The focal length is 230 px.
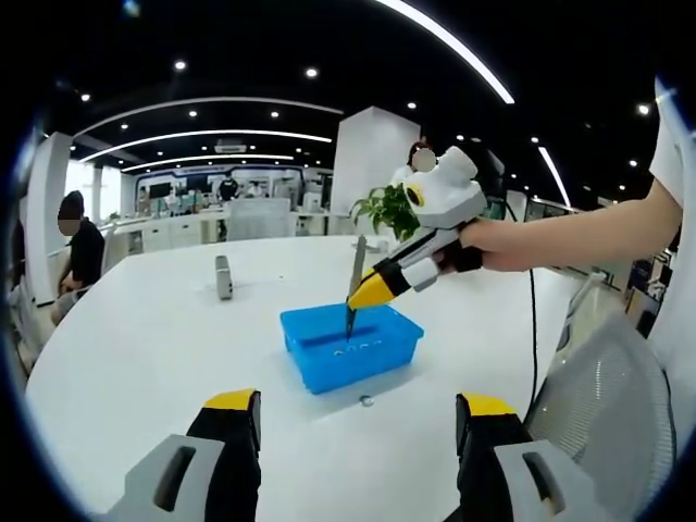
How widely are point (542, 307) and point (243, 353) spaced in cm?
79.8

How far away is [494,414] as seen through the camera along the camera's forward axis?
0.074 metres

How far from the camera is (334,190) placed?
3.443 metres

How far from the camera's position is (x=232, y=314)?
38.0cm

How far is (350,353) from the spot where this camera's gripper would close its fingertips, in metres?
0.125

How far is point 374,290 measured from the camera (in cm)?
22.8

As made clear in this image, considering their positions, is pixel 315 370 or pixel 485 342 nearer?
pixel 315 370

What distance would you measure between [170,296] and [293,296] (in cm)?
31.0

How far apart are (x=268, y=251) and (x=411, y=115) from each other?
3.388m

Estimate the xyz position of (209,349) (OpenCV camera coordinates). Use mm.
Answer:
(-225, 100, 279)

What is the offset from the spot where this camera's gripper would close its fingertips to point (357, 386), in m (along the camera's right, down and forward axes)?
(-0.007, 0.070, 0.148)

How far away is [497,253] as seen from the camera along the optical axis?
0.694 ft

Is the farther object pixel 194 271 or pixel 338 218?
pixel 338 218

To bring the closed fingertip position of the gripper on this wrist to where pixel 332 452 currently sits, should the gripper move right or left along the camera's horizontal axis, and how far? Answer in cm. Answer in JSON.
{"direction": "left", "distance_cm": 3.0}

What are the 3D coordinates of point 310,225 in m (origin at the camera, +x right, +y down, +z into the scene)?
(-0.845, -0.969, 3.752)

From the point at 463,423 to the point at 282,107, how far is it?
425.0 centimetres

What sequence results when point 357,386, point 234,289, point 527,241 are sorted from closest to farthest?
1. point 527,241
2. point 357,386
3. point 234,289

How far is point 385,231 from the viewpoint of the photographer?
852 mm

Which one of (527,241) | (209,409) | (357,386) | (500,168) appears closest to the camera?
(209,409)

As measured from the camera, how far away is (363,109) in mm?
2813

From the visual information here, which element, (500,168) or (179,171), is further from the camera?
(179,171)

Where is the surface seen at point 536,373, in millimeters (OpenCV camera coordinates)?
(289, 149, 272)

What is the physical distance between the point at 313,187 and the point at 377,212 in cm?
446.8

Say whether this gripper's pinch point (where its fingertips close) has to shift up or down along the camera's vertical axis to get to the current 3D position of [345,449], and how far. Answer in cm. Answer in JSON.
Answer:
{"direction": "down", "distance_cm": 10.2}

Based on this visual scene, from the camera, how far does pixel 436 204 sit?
0.666ft

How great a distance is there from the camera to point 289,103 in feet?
8.572

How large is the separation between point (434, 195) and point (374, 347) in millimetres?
177
